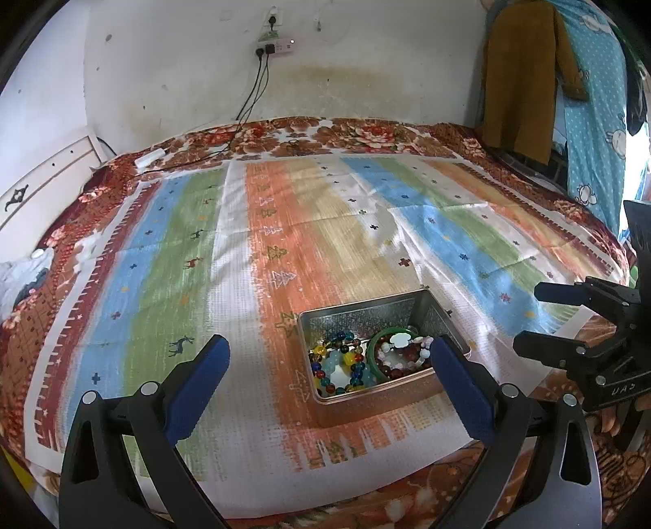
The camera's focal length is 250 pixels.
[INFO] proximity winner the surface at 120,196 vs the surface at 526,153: the surface at 120,196
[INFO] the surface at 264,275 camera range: 36.0 centimetres
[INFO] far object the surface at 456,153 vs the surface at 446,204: the surface at 456,153
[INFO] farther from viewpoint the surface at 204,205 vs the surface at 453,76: the surface at 453,76
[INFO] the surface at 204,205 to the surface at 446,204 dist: 59.9 centimetres
